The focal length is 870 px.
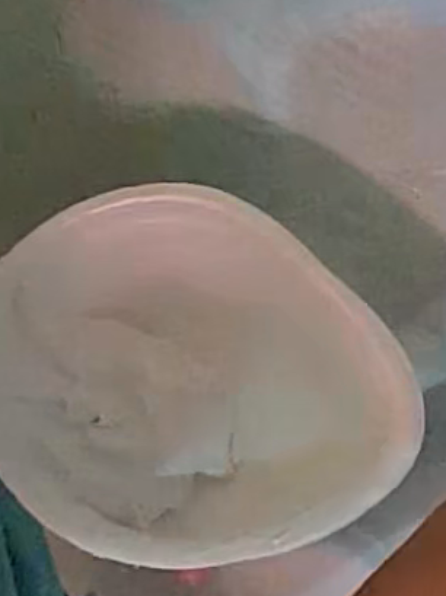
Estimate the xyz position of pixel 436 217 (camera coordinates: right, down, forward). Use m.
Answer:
(0.073, -0.027, 0.308)

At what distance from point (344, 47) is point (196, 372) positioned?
12.4 cm

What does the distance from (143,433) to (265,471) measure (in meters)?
0.050

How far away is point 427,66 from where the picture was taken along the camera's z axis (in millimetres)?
276

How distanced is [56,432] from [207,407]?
2.30 inches

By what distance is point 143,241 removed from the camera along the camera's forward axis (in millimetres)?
313

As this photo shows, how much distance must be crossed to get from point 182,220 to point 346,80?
0.233 ft

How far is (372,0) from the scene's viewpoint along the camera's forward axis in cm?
27.4

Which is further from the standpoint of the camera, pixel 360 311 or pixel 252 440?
pixel 252 440

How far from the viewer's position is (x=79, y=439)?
296 mm

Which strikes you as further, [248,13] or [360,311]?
[248,13]

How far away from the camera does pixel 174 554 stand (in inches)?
9.82

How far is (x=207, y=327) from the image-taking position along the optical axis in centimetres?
33.3

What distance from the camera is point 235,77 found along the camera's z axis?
0.332 meters

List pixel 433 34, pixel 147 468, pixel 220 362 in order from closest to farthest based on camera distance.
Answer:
1. pixel 433 34
2. pixel 147 468
3. pixel 220 362

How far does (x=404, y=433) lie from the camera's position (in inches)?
10.22

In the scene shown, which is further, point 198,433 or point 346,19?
point 198,433

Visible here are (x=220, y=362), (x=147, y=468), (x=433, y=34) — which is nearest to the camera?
(x=433, y=34)

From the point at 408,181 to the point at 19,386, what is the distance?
0.150 meters

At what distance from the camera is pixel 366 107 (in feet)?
0.988

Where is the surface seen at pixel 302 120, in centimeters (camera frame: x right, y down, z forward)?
(2.8, -6.3, 32.2)

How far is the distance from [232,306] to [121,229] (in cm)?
5.1

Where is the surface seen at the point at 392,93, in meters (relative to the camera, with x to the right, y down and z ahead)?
(0.054, -0.065, 0.291)
